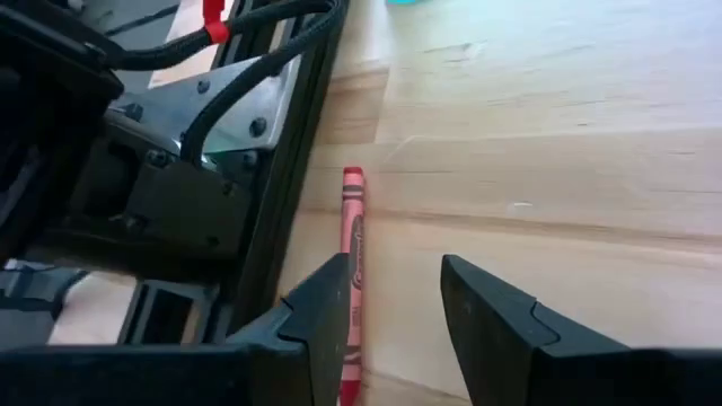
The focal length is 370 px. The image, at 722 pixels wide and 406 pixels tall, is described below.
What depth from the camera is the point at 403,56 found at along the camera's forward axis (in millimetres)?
166

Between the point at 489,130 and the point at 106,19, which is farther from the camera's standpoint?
the point at 106,19

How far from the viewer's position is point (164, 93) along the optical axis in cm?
21.7

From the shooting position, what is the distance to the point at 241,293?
14.3 cm

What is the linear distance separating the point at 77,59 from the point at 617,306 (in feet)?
0.518

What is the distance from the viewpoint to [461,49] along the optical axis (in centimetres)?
15.1

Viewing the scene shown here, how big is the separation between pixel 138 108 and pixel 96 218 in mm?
151

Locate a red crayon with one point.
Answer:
(352,254)

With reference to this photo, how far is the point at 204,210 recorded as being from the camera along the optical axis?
13.0 cm

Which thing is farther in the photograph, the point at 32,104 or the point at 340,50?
the point at 340,50

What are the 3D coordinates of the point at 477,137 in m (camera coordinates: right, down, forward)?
(0.042, -0.026, 0.136)

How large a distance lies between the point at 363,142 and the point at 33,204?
4.50 inches

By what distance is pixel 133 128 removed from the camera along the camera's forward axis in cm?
12.7

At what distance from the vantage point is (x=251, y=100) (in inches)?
6.63

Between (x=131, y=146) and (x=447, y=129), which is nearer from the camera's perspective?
(x=131, y=146)

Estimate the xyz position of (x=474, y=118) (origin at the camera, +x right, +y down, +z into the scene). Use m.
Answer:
(0.042, -0.033, 0.138)

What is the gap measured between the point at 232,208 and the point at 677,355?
13.3 cm

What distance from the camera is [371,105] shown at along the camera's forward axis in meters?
0.166

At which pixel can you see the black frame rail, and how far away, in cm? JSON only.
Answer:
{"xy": [282, 214], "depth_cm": 15.9}
